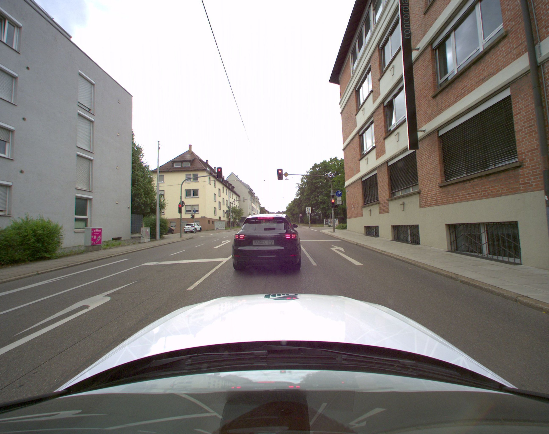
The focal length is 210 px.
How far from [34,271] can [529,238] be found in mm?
15181

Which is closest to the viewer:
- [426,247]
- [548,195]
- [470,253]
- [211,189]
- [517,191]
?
[548,195]

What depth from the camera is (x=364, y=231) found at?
51.7 ft

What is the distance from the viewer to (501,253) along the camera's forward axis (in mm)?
6527

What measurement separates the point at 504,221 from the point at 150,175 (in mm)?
24808

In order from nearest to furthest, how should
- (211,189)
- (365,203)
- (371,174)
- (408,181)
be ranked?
(408,181)
(371,174)
(365,203)
(211,189)

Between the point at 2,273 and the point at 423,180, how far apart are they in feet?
53.8

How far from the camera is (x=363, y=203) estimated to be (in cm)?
1595

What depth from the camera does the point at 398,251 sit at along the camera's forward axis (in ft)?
27.2

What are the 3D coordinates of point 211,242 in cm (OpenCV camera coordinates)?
(-482, 187, 1489)

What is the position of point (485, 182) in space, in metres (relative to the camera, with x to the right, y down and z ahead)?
(6.47, -1.02, 6.41)

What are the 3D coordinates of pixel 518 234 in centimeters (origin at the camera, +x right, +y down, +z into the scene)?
(649, 49, 555)

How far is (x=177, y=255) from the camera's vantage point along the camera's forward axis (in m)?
9.36

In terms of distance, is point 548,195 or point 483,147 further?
point 483,147

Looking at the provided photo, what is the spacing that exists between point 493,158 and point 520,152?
83 cm

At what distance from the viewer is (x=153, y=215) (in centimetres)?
2106

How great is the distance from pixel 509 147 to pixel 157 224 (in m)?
20.3

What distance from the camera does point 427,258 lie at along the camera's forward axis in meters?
6.83

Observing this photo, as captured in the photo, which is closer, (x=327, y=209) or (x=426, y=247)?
(x=426, y=247)

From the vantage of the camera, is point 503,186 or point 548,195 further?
point 503,186

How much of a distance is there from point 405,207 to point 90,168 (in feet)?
66.4

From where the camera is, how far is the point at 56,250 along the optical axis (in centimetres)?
943

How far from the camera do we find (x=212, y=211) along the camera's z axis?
136 feet
